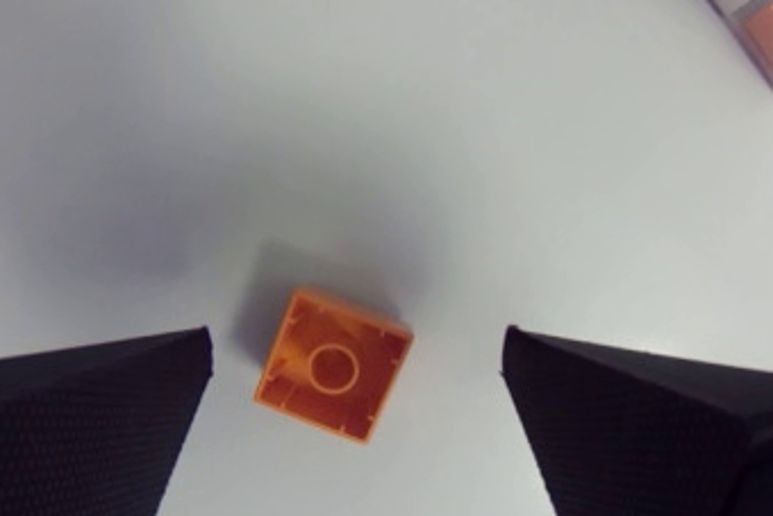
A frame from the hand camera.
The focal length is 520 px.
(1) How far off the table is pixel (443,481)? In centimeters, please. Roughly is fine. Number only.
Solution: 0
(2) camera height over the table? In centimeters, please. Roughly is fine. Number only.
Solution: 15
